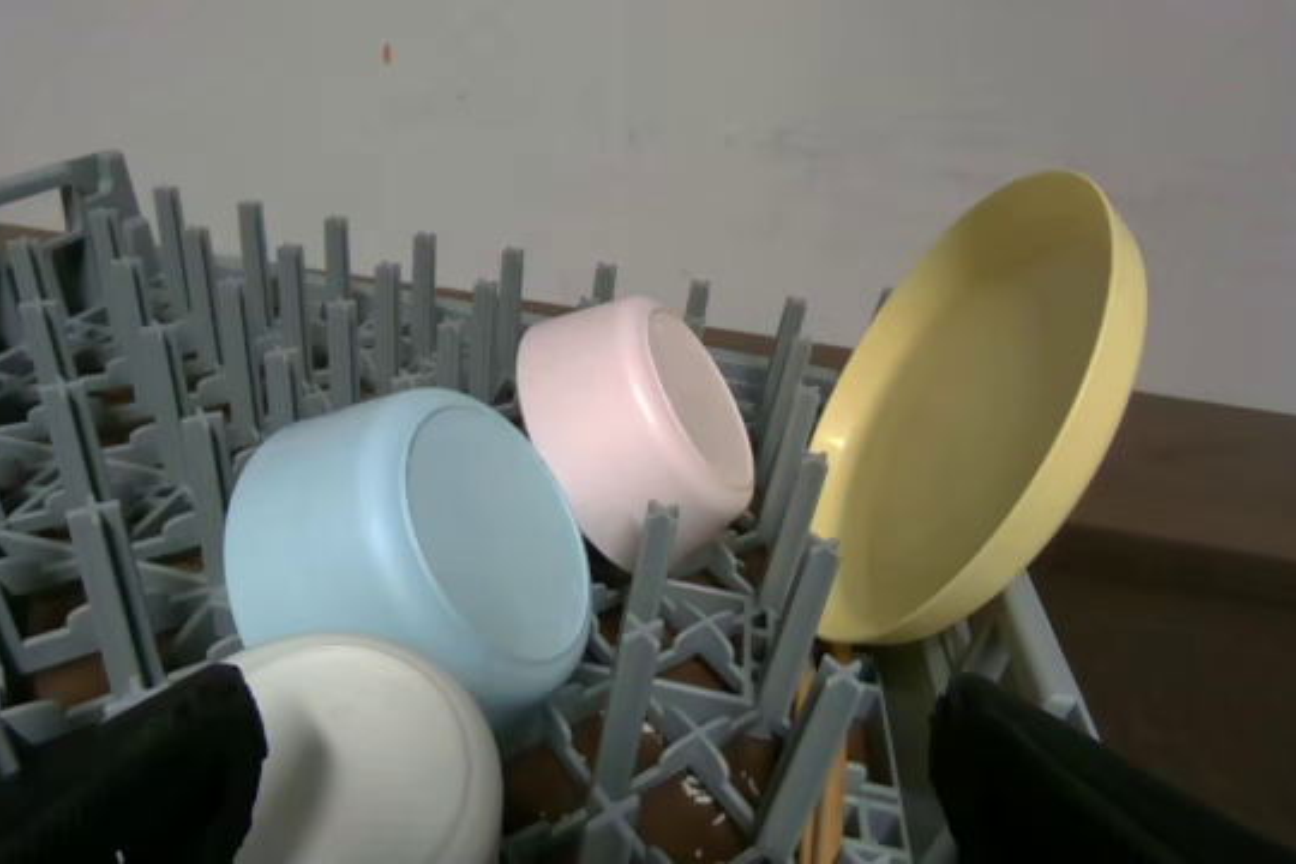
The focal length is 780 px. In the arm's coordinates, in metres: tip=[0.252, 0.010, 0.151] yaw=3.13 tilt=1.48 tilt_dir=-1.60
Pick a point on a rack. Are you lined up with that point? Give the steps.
Rack: at (18, 481)
Going straight down, the gripper lands: below the picture
Error right in the picture ≈ -0.239 m
Error up in the picture ≈ 0.217 m
Picture right, in the arm's axes = (cos(yaw), sin(yaw)) = (cos(3.13), sin(3.13)) = (-1.000, 0.012)
Picture up, in the arm's axes = (-sin(yaw), cos(yaw)) = (-0.012, -1.000)
Move = error right · picture right + error up · picture up = -0.239 · (-1.000, 0.012) + 0.217 · (-0.012, -1.000) = (0.236, -0.220) m
New position = tip + move = (0.252, 0.010) + (0.236, -0.220) = (0.488, -0.210) m
Distance to move = √(0.236² + (-0.220)²) = 0.323 m
Lined up (within 0.02 m)? 0.323 ≥ 0.02, so no
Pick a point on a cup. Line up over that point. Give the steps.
Cup: at (363, 757)
Going straight down, the gripper lands: below the picture
Error right in the picture ≈ -0.031 m
Error up in the picture ≈ 0.013 m
Picture right, in the arm's axes = (cos(yaw), sin(yaw)) = (cos(3.13), sin(3.13)) = (-1.000, 0.012)
Picture up, in the arm's axes = (-sin(yaw), cos(yaw)) = (-0.012, -1.000)
Move = error right · picture right + error up · picture up = -0.031 · (-1.000, 0.012) + 0.013 · (-0.012, -1.000) = (0.031, -0.013) m
New position = tip + move = (0.252, 0.010) + (0.031, -0.013) = (0.283, -0.003) m
Distance to move = √(0.031² + (-0.013)²) = 0.034 m
Lined up before the move (within 0.02 m)? 0.034 ≥ 0.02, so no
